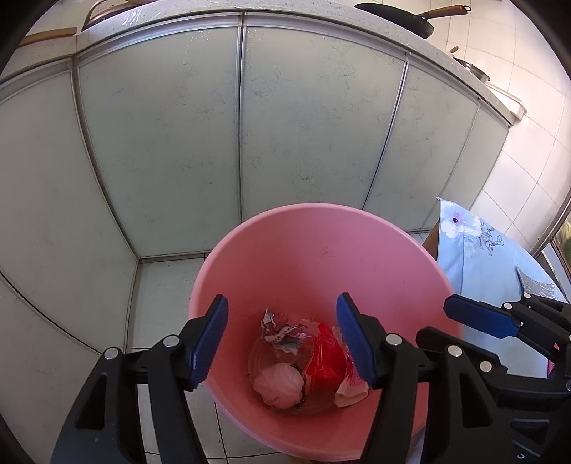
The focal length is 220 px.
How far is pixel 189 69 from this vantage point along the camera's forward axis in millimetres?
303

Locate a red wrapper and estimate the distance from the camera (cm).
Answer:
[327, 361], 23.5 cm

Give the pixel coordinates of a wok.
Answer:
(399, 18)

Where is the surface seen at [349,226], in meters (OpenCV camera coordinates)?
(0.071, -0.017, 0.232)

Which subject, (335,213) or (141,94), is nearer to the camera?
(335,213)

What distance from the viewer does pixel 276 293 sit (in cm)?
28.8

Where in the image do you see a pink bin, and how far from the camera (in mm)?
(321,250), 259 mm

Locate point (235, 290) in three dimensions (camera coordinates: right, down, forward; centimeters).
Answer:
(-4.7, 4.7, 20.8)

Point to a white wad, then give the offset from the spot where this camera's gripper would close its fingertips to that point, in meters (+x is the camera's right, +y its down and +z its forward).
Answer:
[278, 387], offset (-0.006, 0.139, 0.093)

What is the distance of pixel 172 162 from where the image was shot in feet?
1.47

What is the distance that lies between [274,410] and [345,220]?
25.7 cm

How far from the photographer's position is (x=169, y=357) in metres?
0.06

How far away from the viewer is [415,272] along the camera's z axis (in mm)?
196

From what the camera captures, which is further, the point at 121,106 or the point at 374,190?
the point at 374,190

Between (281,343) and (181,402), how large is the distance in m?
0.25

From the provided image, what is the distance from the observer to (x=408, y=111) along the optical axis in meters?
0.46

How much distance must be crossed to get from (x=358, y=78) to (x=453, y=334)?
517 mm

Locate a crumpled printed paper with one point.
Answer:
(281,332)

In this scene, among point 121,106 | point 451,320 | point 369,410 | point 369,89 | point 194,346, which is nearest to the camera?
point 194,346

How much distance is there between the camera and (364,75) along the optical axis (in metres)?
0.38

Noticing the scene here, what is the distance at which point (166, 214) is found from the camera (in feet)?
1.81

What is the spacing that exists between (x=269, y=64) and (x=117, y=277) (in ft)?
2.18
